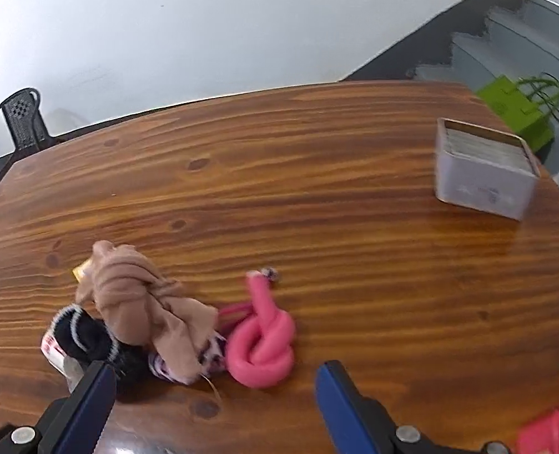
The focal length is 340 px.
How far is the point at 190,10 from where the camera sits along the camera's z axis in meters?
1.413

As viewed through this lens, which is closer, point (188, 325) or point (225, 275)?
point (188, 325)

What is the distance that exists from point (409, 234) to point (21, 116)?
2.049 meters

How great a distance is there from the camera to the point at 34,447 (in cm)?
5.4

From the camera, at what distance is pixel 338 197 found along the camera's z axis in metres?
0.356

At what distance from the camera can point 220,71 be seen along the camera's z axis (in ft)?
5.470

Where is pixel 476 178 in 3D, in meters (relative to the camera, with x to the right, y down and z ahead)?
(0.199, -0.054, 0.299)

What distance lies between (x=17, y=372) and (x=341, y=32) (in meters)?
1.777

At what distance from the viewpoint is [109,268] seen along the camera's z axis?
0.203 metres

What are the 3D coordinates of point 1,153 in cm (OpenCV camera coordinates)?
(-208.4, -67.2, 195.7)

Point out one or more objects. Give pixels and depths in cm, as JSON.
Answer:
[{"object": "grey tin", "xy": [485, 175], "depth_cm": 29.1}]

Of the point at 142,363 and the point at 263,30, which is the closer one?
the point at 142,363

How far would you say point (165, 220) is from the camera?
36.7 cm

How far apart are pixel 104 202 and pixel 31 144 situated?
62.53 inches

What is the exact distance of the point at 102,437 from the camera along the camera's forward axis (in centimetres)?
19.9

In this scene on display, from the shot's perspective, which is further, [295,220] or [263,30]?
[263,30]

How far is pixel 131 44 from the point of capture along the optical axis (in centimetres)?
152.3

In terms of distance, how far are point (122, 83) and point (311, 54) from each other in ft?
3.442
